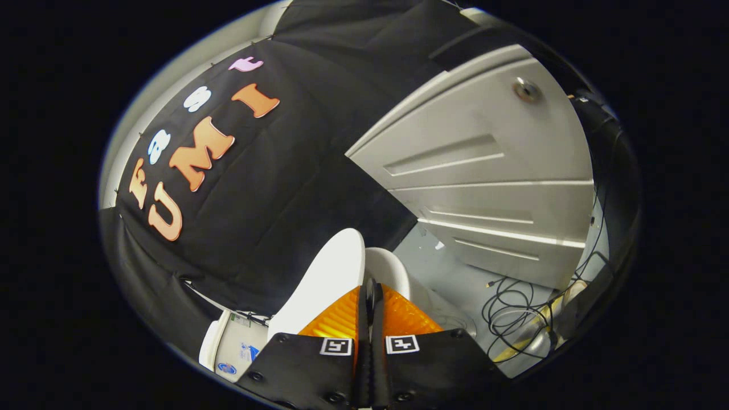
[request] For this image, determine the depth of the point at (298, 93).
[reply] 739 mm
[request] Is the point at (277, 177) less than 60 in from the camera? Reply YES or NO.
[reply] YES
